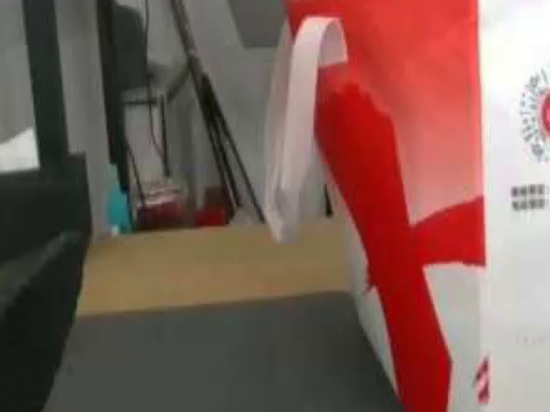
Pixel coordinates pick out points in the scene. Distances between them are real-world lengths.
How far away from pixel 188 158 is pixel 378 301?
291.0cm

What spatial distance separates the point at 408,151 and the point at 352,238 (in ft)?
0.28

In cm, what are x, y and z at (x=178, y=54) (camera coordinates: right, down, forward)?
(-48.6, -57.5, 309.7)

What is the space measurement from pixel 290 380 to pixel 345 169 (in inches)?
7.38

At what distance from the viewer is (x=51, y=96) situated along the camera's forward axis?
3.233 ft

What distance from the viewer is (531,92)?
1.142 feet

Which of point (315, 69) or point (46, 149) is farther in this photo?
point (46, 149)

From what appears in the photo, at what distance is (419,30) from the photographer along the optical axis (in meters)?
0.36

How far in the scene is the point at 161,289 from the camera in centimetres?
73.8

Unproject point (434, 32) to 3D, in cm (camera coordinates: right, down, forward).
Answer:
(9.5, -7.6, 35.8)

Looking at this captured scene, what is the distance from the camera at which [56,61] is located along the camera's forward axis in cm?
96.9

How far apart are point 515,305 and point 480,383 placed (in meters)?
0.04

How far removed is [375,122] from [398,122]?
0.65 inches

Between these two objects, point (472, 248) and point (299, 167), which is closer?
point (472, 248)

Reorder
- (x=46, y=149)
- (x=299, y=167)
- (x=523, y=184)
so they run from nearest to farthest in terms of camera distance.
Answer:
(x=523, y=184) → (x=299, y=167) → (x=46, y=149)

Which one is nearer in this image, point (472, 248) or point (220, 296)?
point (472, 248)

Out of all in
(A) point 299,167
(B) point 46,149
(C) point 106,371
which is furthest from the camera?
(B) point 46,149

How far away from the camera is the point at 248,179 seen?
3.25 metres

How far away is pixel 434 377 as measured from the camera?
38.7 centimetres

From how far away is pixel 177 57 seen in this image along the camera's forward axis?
309.4 cm

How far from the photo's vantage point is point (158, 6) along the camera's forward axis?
3.05m

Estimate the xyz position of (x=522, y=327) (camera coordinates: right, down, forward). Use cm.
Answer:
(14.8, 5.5, 35.4)

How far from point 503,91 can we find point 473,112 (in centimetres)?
1.9
